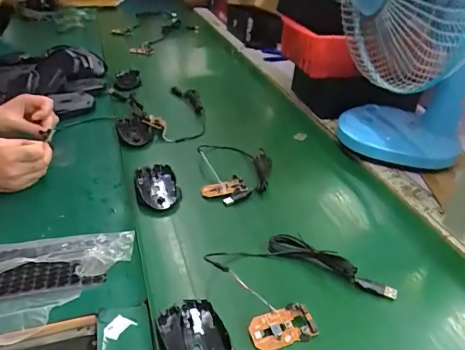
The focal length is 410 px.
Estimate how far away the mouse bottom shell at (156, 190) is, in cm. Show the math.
Edge pixels: (156, 163), (156, 210)
Physical size ≈ 7.2 cm
Size in pixels = 210 - 163 = 47 px
Distance = focal length × physical size / size in pixels = 410 × 7.2 / 47 = 62.8 cm
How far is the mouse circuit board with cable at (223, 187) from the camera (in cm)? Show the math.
Edge pixels: (203, 161), (272, 161)
Physical size ≈ 11.3 cm
Size in pixels = 272 - 203 = 69 px
Distance = focal length × physical size / size in pixels = 410 × 11.3 / 69 = 67.1 cm
